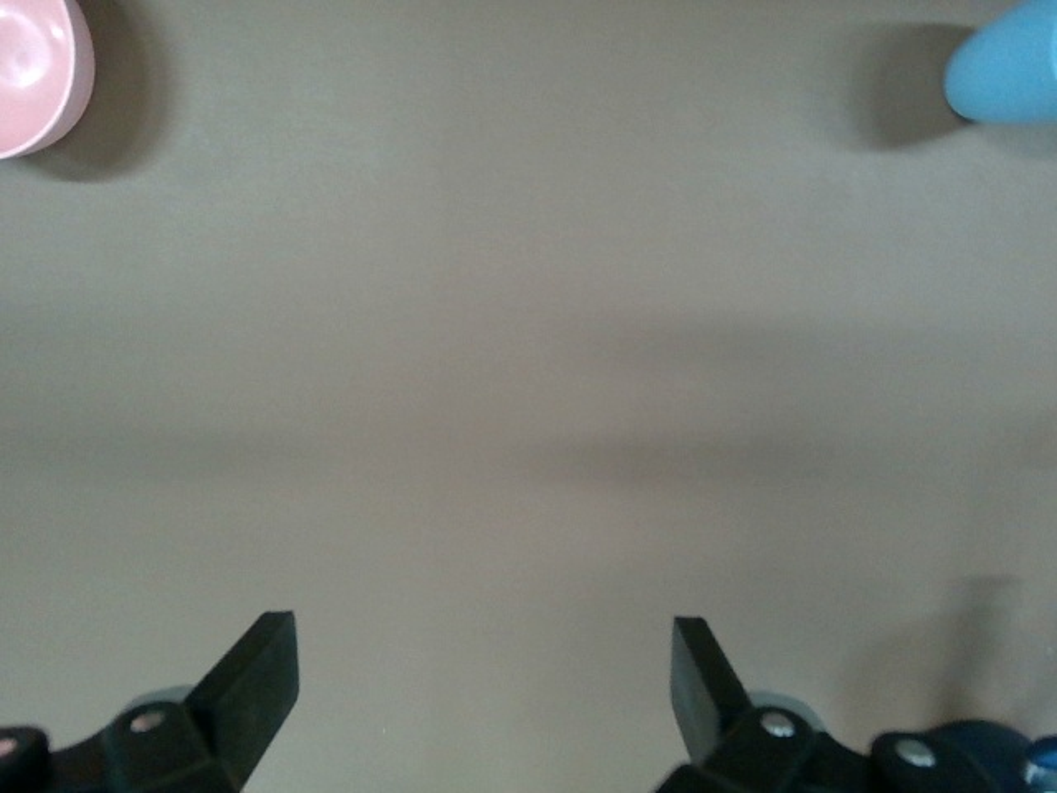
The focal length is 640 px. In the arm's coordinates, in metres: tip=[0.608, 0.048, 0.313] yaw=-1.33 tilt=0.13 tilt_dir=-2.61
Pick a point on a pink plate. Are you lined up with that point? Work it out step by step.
Pink plate: at (45, 42)
Spot straight below the gripper: (496, 378)
Error right in the image ≈ -0.265 m
Error up in the image ≈ 0.215 m
Image right, in the arm's axes = (cos(yaw), sin(yaw)) = (cos(-1.33), sin(-1.33)) = (0.238, -0.971)
Image up, in the arm's axes = (-sin(yaw), cos(yaw)) = (0.971, 0.238)
Move = error right · image right + error up · image up = -0.265 · (0.238, -0.971) + 0.215 · (0.971, 0.238) = (0.146, 0.308) m
New position = tip + move = (0.608, 0.048) + (0.146, 0.308) = (0.754, 0.356) m
Distance to move = √(0.146² + 0.308²) = 0.341 m
Lined up (within 0.02 m)? 0.341 ≥ 0.02, so no
